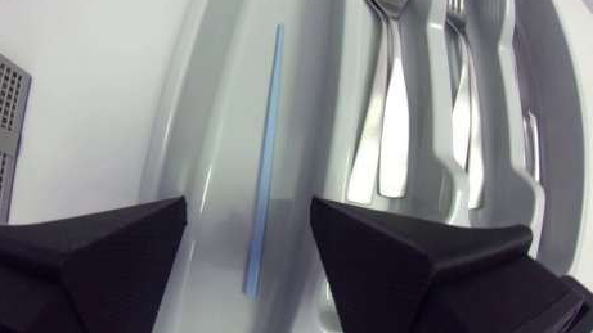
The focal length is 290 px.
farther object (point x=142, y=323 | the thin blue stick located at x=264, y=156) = the thin blue stick located at x=264, y=156
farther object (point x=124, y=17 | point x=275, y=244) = point x=124, y=17
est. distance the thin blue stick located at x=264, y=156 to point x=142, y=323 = 120 mm
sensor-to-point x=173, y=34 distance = 188 mm
